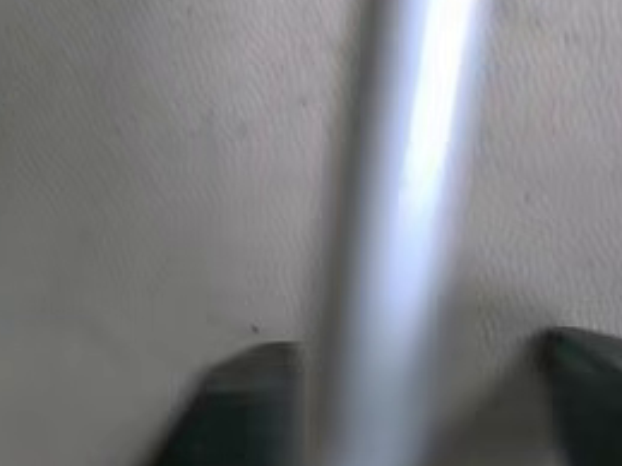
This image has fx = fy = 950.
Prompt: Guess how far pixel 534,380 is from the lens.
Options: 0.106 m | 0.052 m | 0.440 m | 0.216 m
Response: 0.106 m

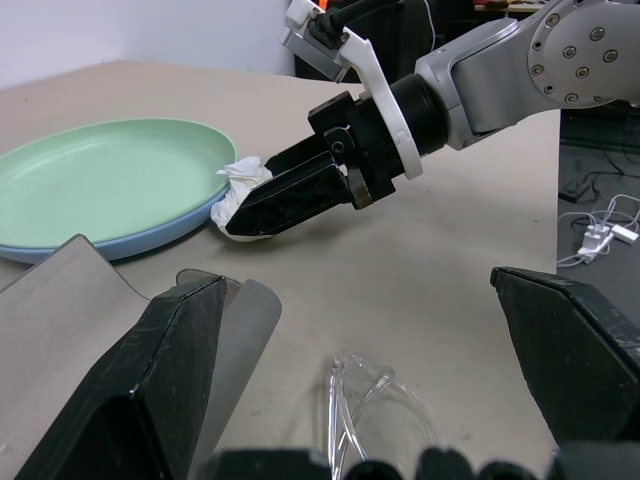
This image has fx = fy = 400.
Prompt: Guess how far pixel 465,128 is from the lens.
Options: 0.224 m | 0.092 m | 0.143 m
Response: 0.224 m

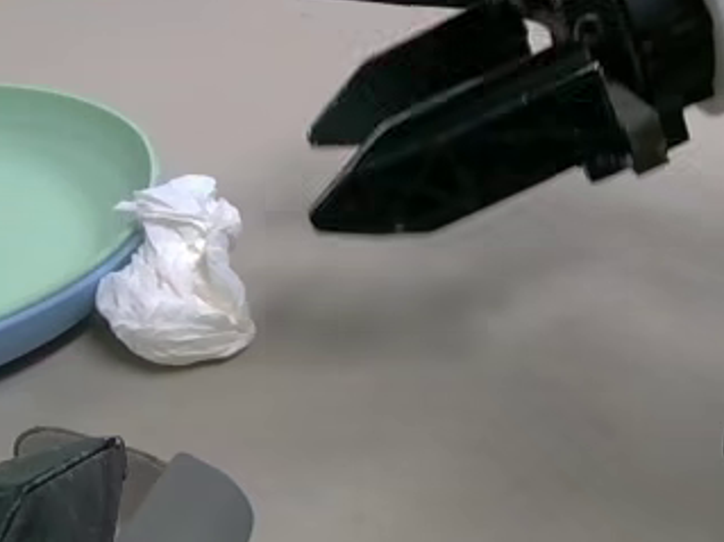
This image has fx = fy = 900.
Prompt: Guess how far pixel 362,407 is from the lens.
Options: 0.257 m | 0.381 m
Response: 0.257 m

